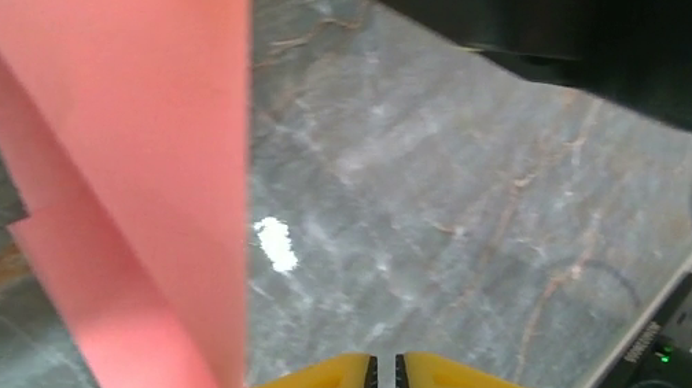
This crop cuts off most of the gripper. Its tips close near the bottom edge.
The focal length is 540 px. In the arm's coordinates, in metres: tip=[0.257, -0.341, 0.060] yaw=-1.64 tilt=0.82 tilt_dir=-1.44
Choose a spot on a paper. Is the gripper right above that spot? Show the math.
Paper: at (98, 10)
Spot straight below the gripper: (238, 285)
Gap right in the picture ≈ -0.021 m
Gap up in the picture ≈ 0.063 m
Picture right, in the arm's axes = (cos(yaw), sin(yaw)) = (cos(-1.64), sin(-1.64)) = (-0.069, -0.998)
Picture up, in the arm's axes = (-sin(yaw), cos(yaw)) = (0.998, -0.069)
Move = gap right × picture right + gap up × picture up = -0.021 × (-0.069, -0.998) + 0.063 × (0.998, -0.069) = (0.064, 0.017) m
Goal = tip + move = (0.257, -0.341) + (0.064, 0.017) = (0.321, -0.324) m
Length of the move = √(0.064² + 0.017²) = 0.066 m
Lined up (within 0.02 m)? 0.066 ≥ 0.02, so no
